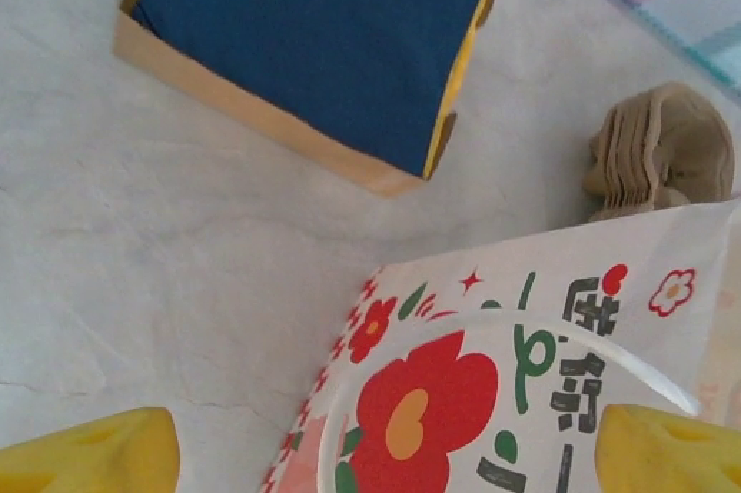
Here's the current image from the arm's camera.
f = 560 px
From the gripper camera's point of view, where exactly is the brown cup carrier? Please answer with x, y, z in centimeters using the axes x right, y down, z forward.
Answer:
(21.9, -7.6, 44.2)
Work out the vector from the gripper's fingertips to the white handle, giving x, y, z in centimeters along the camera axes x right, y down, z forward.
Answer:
(6.9, 0.4, 6.1)
